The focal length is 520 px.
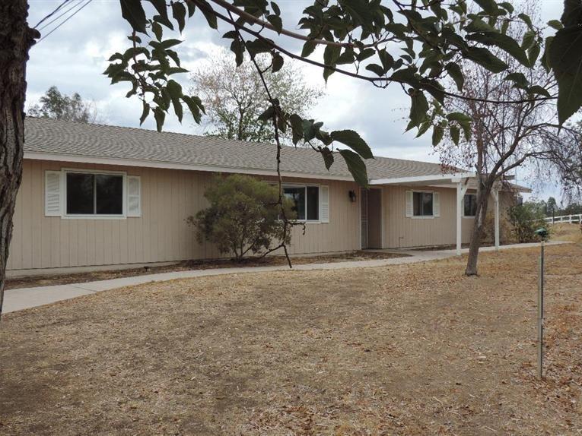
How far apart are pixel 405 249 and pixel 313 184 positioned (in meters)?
4.76

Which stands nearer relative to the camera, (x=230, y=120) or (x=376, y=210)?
(x=376, y=210)

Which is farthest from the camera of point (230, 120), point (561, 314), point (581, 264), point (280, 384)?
point (230, 120)

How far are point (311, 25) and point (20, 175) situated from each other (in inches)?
38.6

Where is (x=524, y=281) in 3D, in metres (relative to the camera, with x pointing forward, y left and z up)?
(9.45, -4.25, -1.15)

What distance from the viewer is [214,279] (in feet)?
31.7

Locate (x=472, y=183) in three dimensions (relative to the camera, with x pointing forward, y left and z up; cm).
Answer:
(1992, -697, 133)

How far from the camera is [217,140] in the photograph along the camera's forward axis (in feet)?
57.9

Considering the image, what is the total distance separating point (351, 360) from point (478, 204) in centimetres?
688

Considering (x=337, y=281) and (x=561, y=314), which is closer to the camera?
(x=561, y=314)

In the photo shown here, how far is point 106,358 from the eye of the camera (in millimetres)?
4937

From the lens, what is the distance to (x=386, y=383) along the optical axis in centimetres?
416

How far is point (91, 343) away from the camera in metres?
5.43

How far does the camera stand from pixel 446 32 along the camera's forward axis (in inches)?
59.0

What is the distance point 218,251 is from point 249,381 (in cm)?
937

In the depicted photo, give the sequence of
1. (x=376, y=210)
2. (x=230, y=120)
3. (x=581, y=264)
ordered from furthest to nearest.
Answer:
(x=230, y=120)
(x=376, y=210)
(x=581, y=264)

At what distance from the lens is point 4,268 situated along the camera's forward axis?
4.42 feet

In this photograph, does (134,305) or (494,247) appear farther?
(494,247)

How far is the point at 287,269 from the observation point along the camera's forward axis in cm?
1182

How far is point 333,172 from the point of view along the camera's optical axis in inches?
621

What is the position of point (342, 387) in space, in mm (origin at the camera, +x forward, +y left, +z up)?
(4090, -407, -1339)

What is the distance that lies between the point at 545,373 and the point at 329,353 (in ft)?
6.23

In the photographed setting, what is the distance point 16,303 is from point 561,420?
7247 mm
